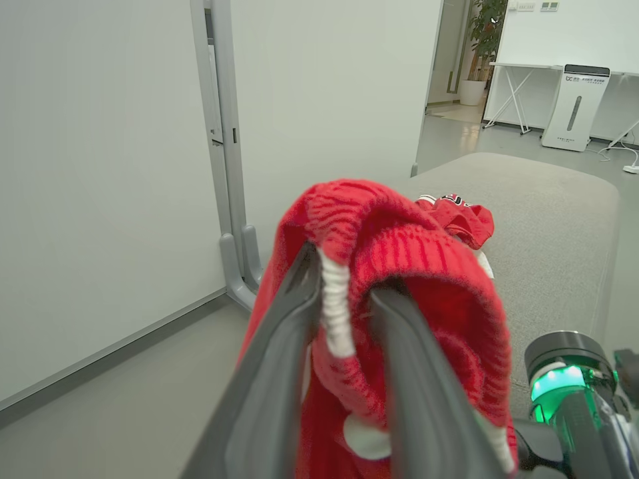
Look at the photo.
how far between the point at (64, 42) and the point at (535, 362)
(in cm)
71.5cm

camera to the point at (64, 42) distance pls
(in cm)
49.1cm

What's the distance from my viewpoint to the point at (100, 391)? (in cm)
71.3cm

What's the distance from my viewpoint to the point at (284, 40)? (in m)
0.767m

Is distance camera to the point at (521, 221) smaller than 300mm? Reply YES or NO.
NO

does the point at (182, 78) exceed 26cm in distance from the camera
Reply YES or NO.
YES

